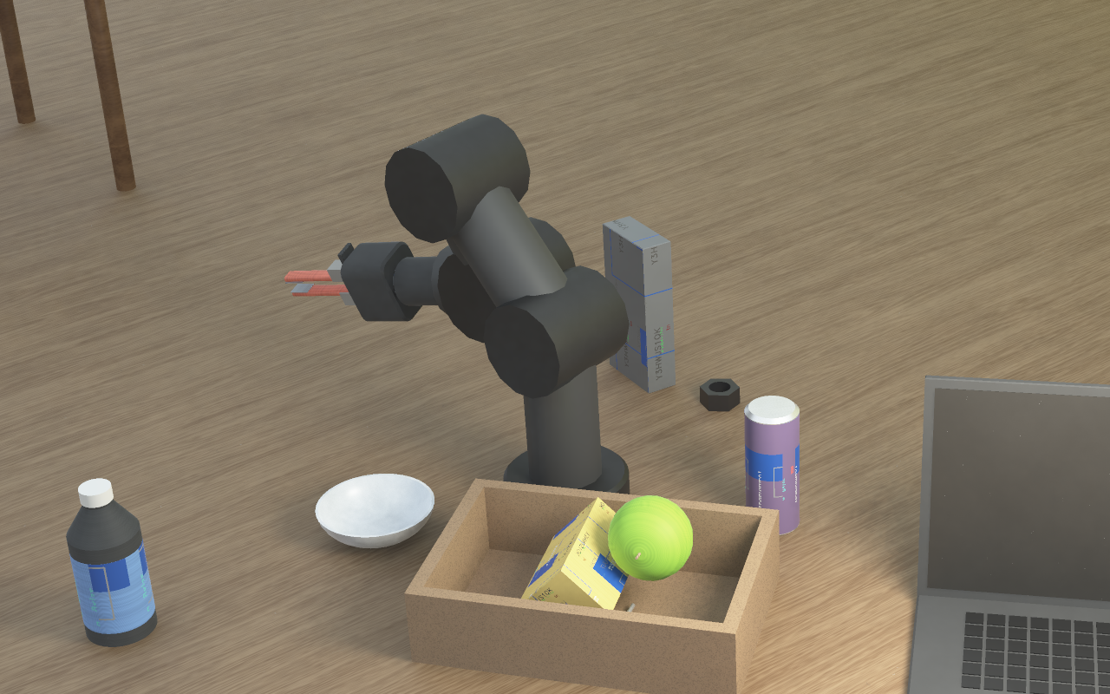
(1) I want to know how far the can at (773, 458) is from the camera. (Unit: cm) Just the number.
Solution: 187
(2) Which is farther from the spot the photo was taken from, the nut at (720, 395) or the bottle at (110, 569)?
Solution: nut
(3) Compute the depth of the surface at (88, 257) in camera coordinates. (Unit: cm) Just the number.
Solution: 262
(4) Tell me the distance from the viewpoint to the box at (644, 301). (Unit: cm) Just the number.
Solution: 213
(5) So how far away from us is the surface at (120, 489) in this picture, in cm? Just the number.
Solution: 207
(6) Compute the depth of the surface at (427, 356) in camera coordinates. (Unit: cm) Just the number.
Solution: 230
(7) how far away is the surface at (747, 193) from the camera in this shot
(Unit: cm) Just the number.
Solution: 268
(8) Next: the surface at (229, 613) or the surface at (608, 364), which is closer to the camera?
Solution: surface at (229, 613)
